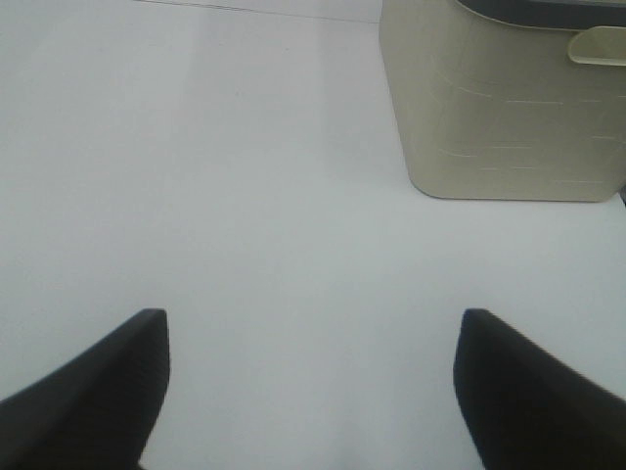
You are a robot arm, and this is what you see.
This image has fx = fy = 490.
In three-dimensional space, how far apart are the bare white table seen at <245, 196> and the surface at <29, 434>? Measure in inches.
Answer: 15.2
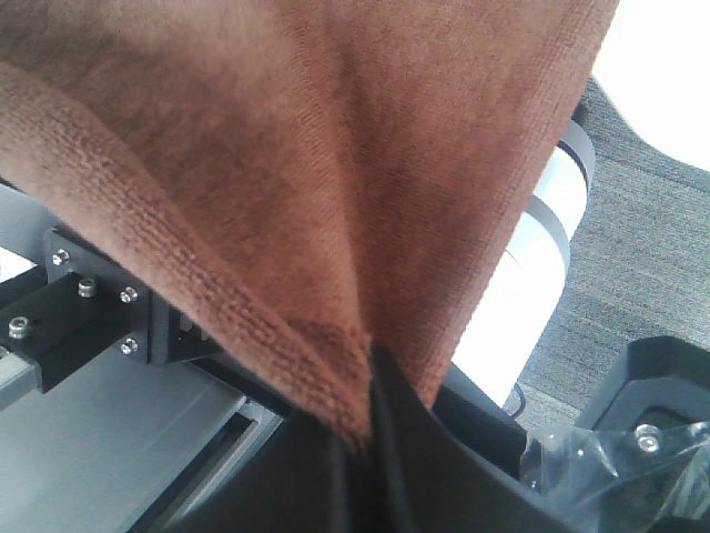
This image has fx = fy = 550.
In three-dimensional space, how far apart are the surface at <255, 513> and the surface at <240, 482>? Measure in inches.
Answer: 0.3
